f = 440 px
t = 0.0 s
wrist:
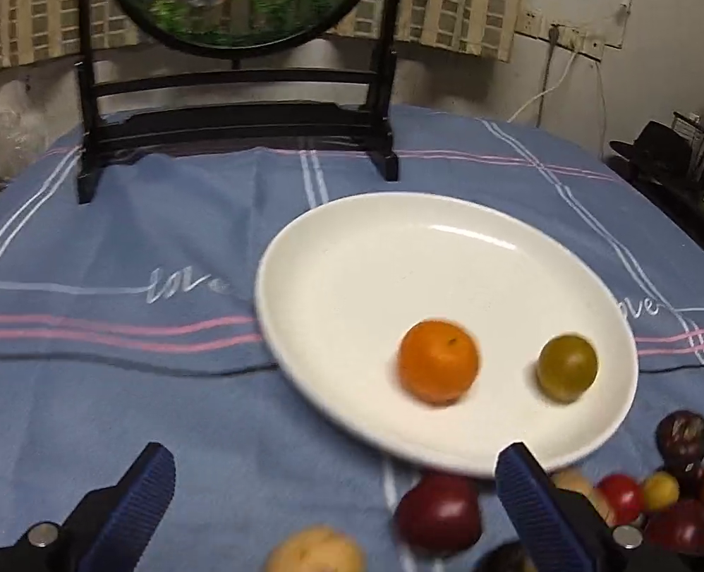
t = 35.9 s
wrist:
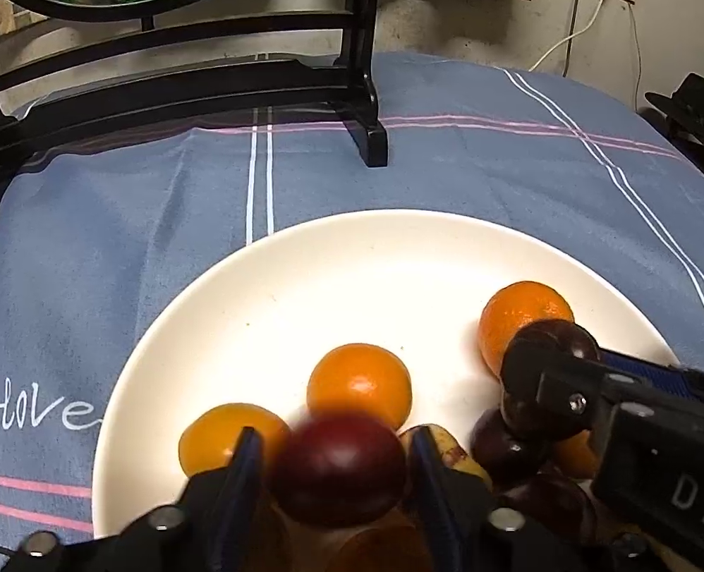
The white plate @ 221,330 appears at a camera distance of 18.1 centimeters.
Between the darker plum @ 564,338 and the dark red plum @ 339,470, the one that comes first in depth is the dark red plum.
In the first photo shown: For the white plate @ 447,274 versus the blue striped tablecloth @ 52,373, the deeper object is the white plate.
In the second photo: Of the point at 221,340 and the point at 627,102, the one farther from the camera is the point at 627,102.
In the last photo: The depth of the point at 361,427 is 11.1 centimeters.
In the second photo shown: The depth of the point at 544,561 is 5.9 centimeters.
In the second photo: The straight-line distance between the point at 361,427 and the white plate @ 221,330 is 9.3 centimeters.
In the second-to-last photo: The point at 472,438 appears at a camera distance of 21.4 centimeters.
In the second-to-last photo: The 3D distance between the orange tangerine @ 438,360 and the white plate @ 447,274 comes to 12.2 centimeters.
